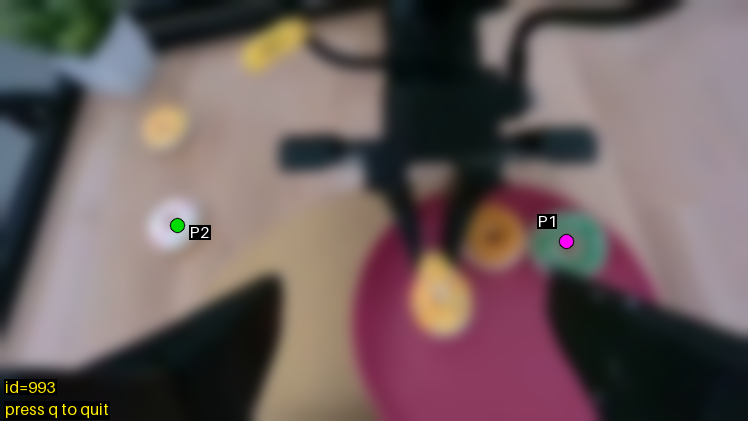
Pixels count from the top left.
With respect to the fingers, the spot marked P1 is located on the right.
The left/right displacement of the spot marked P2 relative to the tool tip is 7 in left.
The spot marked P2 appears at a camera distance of 13 in.
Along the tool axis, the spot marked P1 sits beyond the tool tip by 6 in.
